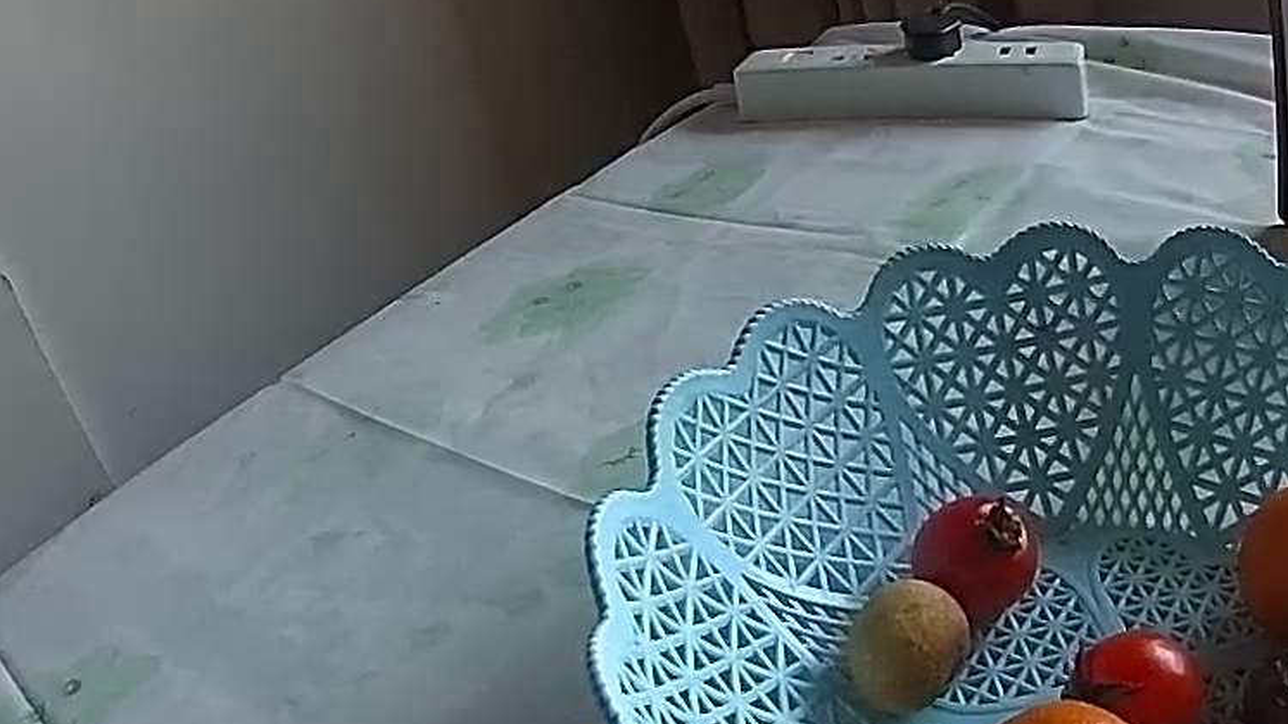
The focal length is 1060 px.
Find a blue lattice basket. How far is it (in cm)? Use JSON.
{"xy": [1149, 398], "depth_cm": 24.3}
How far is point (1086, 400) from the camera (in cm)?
25.0
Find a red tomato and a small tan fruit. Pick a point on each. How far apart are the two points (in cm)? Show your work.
Red tomato: pixel (1149, 679), depth ≈ 17.0 cm
Small tan fruit: pixel (909, 640), depth ≈ 20.1 cm
Gap across the image ≈ 3.9 cm
Depth gap = 20.1 - 17.0 = 3.1 cm
Total distance = √(gap across the image² + depth gap²) = √(3.9² + 3.1²) = 5.0 cm
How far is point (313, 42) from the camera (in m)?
0.69
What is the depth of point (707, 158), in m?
0.51
